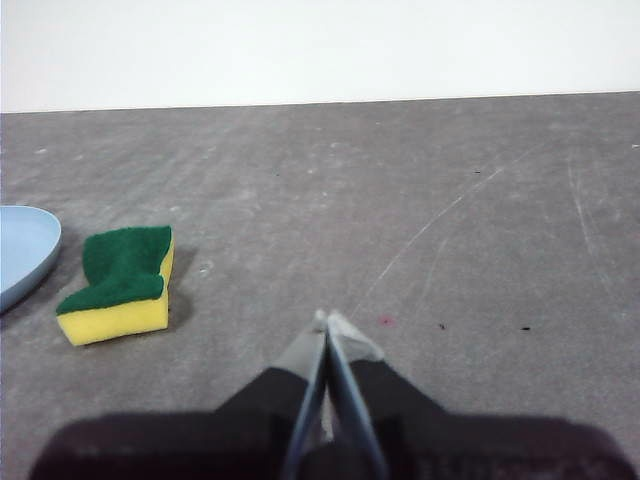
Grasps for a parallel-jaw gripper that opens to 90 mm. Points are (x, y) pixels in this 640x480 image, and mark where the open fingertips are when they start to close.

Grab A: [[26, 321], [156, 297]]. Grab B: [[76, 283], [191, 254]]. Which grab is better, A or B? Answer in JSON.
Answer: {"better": "B", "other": "finger_hits_object"}

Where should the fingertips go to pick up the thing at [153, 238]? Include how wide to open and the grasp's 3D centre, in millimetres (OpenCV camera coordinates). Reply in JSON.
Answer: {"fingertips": [[73, 283], [192, 260]], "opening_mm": 89, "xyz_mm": [-151, 26, 354]}

